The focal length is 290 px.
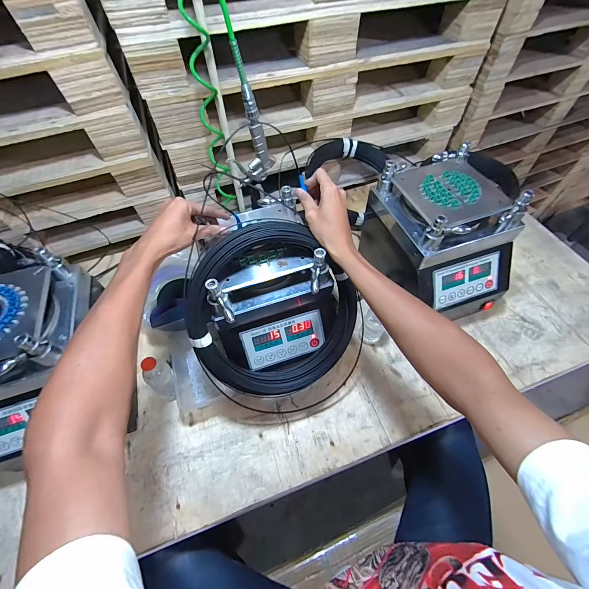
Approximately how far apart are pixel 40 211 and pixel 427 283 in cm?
106.0

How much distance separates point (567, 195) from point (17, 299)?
8.558 ft

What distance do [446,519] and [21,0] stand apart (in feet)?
4.078

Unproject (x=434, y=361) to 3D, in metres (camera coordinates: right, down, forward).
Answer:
(0.173, 0.083, 0.355)

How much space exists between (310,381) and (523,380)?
485mm

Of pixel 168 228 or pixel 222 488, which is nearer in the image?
pixel 168 228

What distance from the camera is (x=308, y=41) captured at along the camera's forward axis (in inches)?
28.47

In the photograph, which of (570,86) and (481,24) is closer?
(481,24)

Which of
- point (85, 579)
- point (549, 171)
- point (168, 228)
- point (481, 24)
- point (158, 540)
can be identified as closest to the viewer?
point (85, 579)

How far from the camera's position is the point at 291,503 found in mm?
1121

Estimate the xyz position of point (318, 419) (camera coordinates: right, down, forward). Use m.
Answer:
(0.049, 0.261, 0.601)

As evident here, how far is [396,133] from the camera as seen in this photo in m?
1.033

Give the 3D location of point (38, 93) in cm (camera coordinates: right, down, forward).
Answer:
(-62.9, -49.5, 70.8)

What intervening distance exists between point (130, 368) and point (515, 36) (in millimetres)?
1312

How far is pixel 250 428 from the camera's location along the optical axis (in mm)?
595

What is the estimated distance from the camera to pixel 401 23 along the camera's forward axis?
2.799 feet

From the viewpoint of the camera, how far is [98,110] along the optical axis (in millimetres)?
693

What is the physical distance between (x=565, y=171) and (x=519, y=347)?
1.540 meters

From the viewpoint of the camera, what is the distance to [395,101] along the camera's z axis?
0.933m

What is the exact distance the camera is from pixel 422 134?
1.039 meters

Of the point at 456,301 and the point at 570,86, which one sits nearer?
the point at 456,301

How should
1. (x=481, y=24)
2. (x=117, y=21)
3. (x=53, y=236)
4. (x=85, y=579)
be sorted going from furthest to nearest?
(x=53, y=236) > (x=481, y=24) > (x=117, y=21) > (x=85, y=579)

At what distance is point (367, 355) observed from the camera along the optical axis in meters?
0.673
